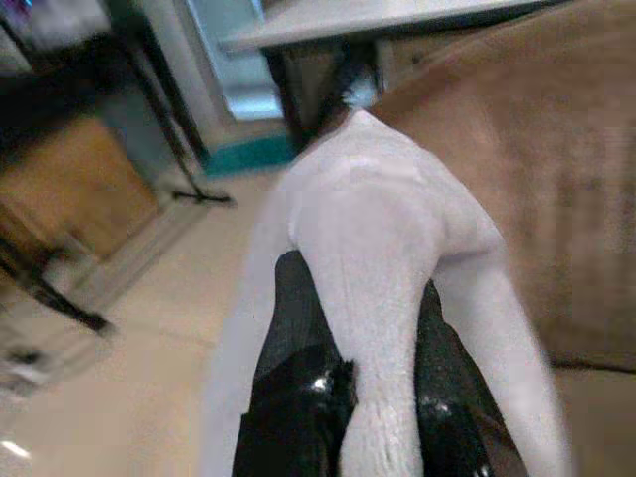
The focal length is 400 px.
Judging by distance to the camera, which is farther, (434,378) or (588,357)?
(588,357)

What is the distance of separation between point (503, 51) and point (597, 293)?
24.9 centimetres

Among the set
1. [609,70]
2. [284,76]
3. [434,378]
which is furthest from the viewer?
[284,76]

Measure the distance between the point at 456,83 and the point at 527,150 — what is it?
9.2 cm

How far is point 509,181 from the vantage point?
0.37 meters

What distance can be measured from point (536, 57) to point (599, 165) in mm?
114

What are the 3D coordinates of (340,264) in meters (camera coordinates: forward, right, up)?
(0.064, 0.003, -0.005)

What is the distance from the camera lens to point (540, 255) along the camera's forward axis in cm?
38.3

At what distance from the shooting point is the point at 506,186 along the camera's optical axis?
371 mm

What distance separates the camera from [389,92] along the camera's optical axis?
0.42 m

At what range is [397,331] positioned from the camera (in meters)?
0.06

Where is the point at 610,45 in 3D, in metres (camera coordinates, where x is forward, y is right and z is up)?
(0.351, 0.254, 0.165)

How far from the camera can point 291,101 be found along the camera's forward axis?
73.2cm

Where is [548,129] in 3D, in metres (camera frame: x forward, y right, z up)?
(0.359, 0.205, 0.094)

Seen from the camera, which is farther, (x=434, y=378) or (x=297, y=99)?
(x=297, y=99)

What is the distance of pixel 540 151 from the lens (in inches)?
14.25

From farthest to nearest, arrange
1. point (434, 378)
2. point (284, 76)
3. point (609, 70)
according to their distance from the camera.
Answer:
point (284, 76)
point (609, 70)
point (434, 378)

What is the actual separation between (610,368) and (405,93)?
1.190ft

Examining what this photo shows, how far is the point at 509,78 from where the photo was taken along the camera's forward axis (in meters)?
0.37

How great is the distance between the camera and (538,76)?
1.198 feet

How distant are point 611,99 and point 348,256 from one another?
390mm

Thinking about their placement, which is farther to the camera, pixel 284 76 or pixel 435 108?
pixel 284 76
